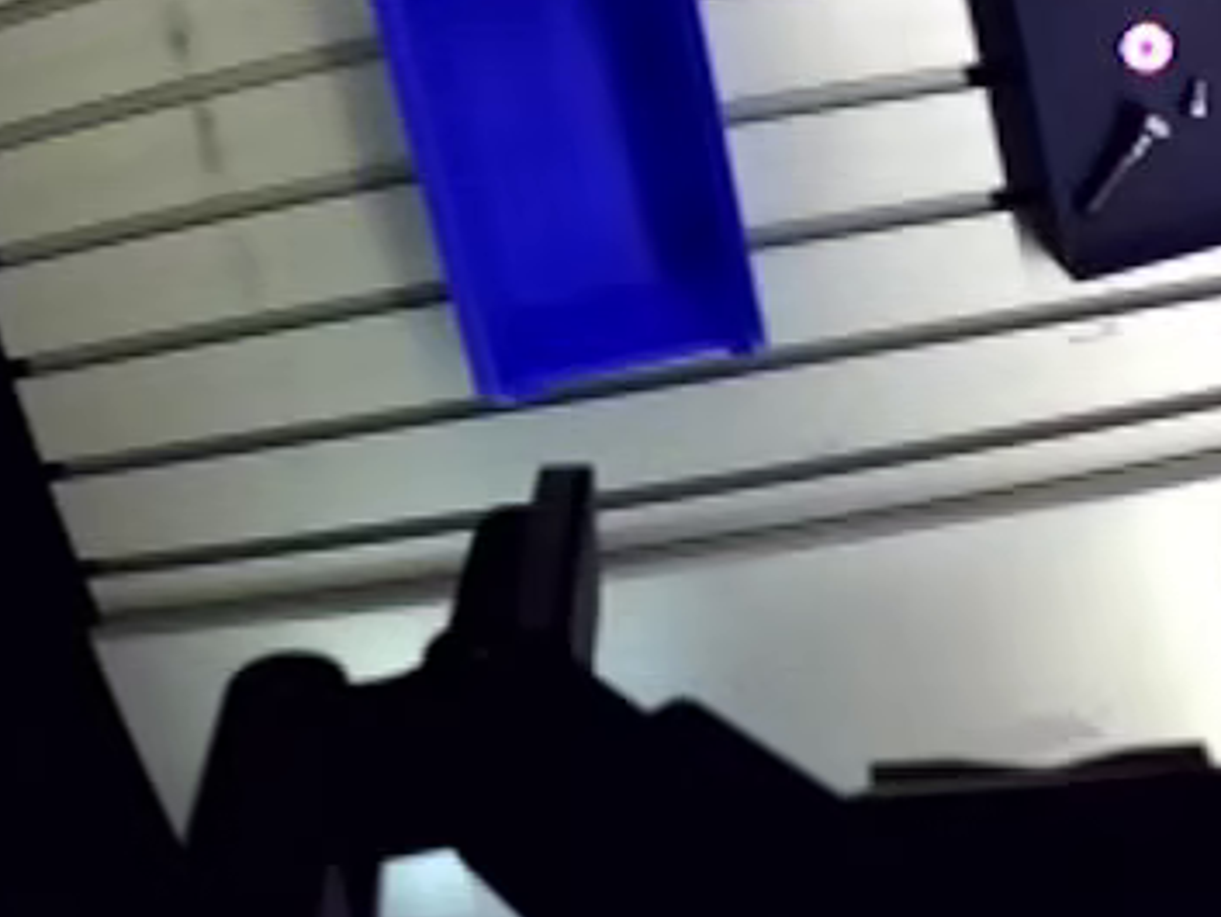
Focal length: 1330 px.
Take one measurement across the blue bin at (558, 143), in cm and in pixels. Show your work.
Physical span ≈ 10.3 cm
Opposite edges: (420, 185), (724, 119)
Span in pixels = √((724 - 420)² + (185 - 119)²) = 311 px
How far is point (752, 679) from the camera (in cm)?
57.2
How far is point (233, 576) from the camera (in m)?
0.565
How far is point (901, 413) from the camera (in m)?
0.537
